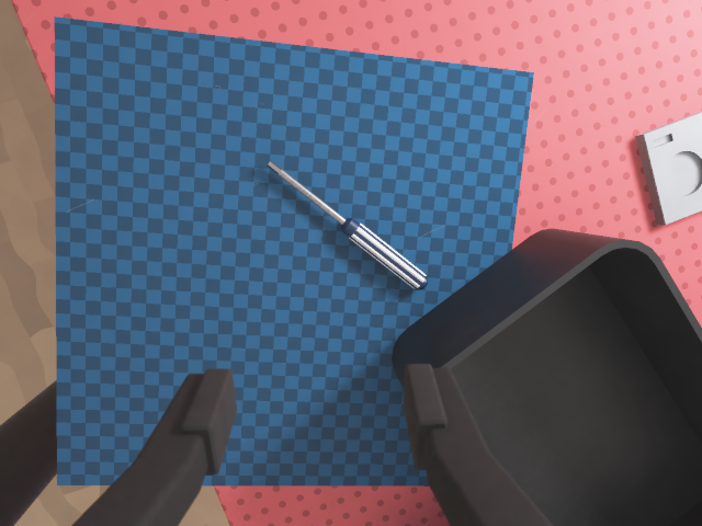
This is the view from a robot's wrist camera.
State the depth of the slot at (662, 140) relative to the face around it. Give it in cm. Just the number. 0.3
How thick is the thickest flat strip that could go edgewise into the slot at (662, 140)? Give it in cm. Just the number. 0.6
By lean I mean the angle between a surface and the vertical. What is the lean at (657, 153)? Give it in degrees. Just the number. 89
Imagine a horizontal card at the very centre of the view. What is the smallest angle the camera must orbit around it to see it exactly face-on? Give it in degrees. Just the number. 11
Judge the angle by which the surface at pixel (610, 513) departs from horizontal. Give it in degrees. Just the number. 0
